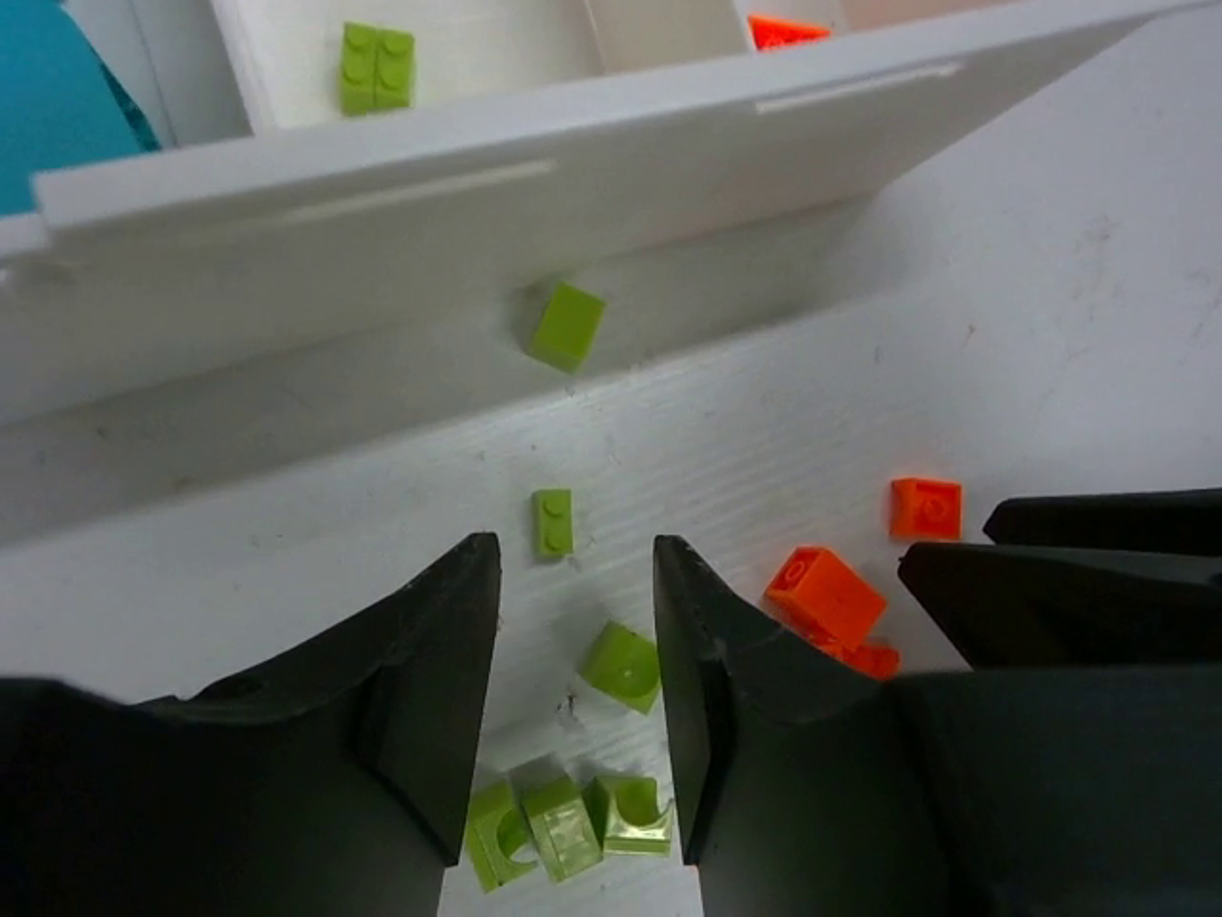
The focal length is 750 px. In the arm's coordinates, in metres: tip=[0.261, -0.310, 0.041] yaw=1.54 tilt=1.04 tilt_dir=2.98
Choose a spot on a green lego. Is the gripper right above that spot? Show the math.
Green lego: at (562, 342)
Spot straight below the gripper: (565, 553)
Offset right in the image ≈ -0.002 m
Offset up in the image ≈ 0.049 m
Image right, in the arm's axes = (cos(yaw), sin(yaw)) = (cos(1.54), sin(1.54)) = (0.031, 1.000)
Image up, in the arm's axes = (-sin(yaw), cos(yaw)) = (-1.000, 0.031)
Move = offset right · image right + offset up · image up = -0.002 · (0.031, 1.000) + 0.049 · (-1.000, 0.031) = (-0.049, 0.000) m
Target = tip + move = (0.261, -0.310) + (-0.049, 0.000) = (0.212, -0.310) m
Distance to move = √((-0.049)² + 0.000²) = 0.049 m
Lined up (within 0.02 m)? 0.049 ≥ 0.02, so no
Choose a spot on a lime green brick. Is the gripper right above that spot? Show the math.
Lime green brick: at (621, 803)
Spot straight below the gripper: (565, 553)
Offset right in the image ≈ 0.013 m
Offset up in the image ≈ -0.058 m
Image right, in the arm's axes = (cos(yaw), sin(yaw)) = (cos(1.54), sin(1.54)) = (0.031, 1.000)
Image up, in the arm's axes = (-sin(yaw), cos(yaw)) = (-1.000, 0.031)
Move = offset right · image right + offset up · image up = 0.013 · (0.031, 1.000) + (-0.058) · (-1.000, 0.031) = (0.058, 0.011) m
Target = tip + move = (0.261, -0.310) + (0.058, 0.011) = (0.319, -0.299) m
Distance to move = √(0.058² + 0.011²) = 0.059 m
Lined up (within 0.02 m)? 0.059 ≥ 0.02, so no
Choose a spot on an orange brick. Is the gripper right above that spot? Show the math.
Orange brick: at (816, 587)
Spot straight below the gripper: (565, 553)
Offset right in the image ≈ 0.061 m
Offset up in the image ≈ -0.009 m
Image right, in the arm's axes = (cos(yaw), sin(yaw)) = (cos(1.54), sin(1.54)) = (0.031, 1.000)
Image up, in the arm's axes = (-sin(yaw), cos(yaw)) = (-1.000, 0.031)
Move = offset right · image right + offset up · image up = 0.061 · (0.031, 1.000) + (-0.009) · (-1.000, 0.031) = (0.011, 0.061) m
Target = tip + move = (0.261, -0.310) + (0.011, 0.061) = (0.272, -0.249) m
Distance to move = √(0.011² + 0.061²) = 0.062 m
Lined up (within 0.02 m)? 0.062 ≥ 0.02, so no
